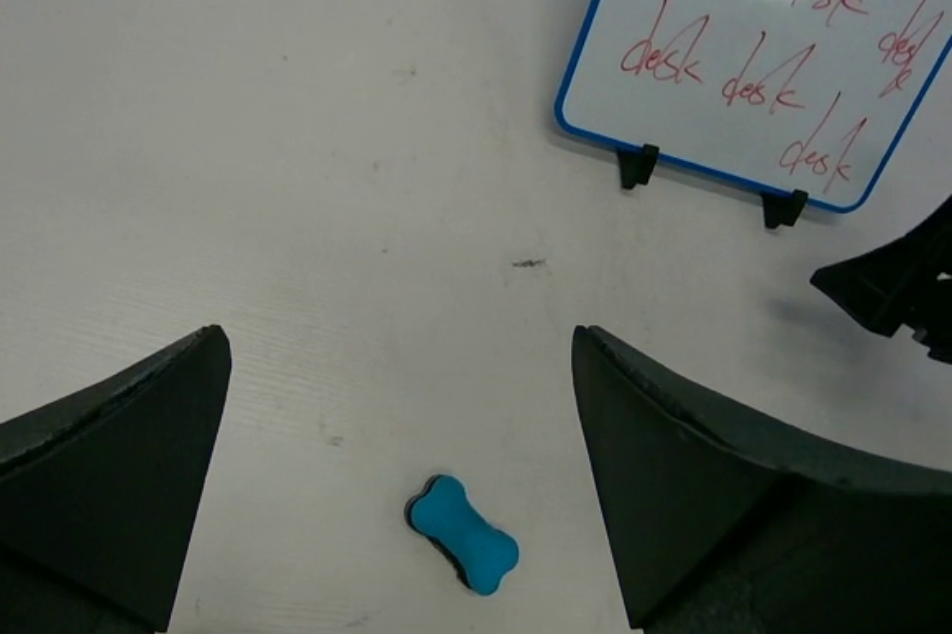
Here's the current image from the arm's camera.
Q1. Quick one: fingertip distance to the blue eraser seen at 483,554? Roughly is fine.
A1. 11 inches.

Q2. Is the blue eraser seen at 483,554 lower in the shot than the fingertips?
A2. Yes.

